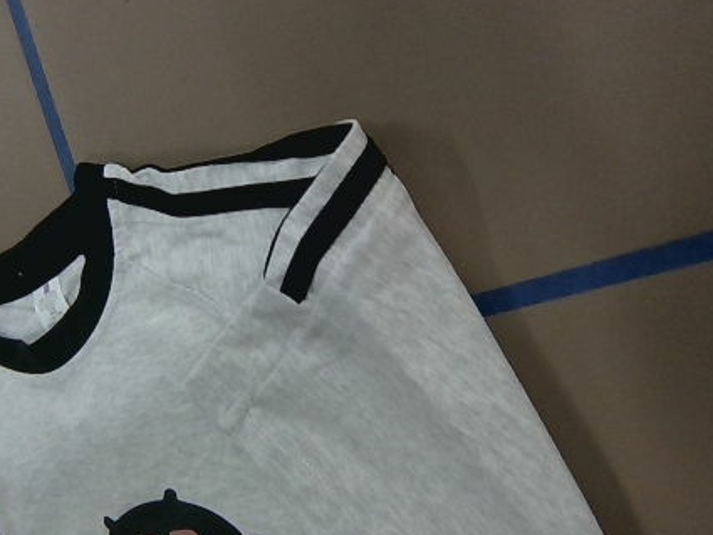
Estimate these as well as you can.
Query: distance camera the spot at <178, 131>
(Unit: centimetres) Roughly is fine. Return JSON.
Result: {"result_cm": 37}
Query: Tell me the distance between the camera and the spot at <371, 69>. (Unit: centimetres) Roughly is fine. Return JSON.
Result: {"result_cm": 32}
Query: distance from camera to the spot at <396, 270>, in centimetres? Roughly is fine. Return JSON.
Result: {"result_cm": 31}
